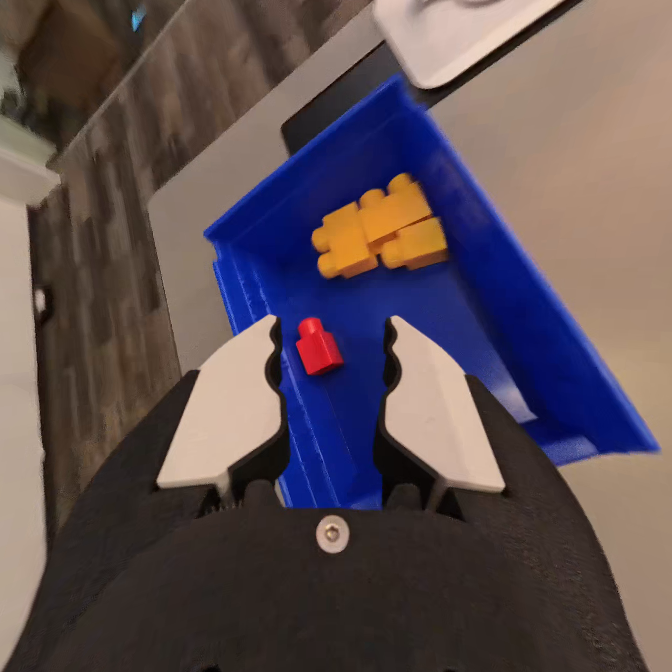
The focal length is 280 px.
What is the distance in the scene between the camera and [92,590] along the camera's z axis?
0.045 m

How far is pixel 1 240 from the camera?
6.941ft

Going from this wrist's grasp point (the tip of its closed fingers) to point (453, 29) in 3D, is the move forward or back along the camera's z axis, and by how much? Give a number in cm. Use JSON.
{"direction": "forward", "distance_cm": 15.1}

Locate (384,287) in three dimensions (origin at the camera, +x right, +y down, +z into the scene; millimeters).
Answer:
(52, -51, 299)

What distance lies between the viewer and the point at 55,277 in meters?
2.138

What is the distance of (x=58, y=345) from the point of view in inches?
78.80

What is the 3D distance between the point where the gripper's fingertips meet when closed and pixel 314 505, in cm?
16.4

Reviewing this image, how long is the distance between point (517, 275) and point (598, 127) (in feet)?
0.607

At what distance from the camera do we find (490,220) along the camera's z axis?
0.178m

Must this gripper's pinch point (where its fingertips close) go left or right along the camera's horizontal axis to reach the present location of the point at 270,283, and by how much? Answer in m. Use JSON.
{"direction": "left", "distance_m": 0.074}

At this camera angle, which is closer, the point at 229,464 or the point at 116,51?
the point at 229,464

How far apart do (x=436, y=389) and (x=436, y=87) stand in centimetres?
35.5

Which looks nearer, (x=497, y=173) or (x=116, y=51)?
(x=497, y=173)

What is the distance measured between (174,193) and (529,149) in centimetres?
48.8

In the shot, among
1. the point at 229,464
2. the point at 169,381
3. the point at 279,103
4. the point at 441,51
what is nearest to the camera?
the point at 229,464

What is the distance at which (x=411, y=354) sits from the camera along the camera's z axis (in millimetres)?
101

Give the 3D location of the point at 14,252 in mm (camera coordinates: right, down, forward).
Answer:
(-2455, -640, 2154)

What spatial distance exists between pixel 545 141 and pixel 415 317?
0.193 meters

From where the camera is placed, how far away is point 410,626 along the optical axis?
0.040 m

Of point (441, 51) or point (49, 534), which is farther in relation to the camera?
point (49, 534)

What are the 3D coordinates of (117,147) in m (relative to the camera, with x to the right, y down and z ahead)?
(-1.517, -1.313, 1.960)

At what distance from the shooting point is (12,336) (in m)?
1.940

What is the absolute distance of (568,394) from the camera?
18.6 cm

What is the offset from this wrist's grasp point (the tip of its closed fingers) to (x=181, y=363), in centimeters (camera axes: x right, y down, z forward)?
(-22.4, 4.7, 26.6)

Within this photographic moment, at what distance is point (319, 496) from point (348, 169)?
0.954 ft

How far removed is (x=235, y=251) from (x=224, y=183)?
0.191 metres

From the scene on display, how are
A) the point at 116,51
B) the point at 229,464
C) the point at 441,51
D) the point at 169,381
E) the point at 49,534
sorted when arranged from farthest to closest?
1. the point at 116,51
2. the point at 49,534
3. the point at 169,381
4. the point at 441,51
5. the point at 229,464
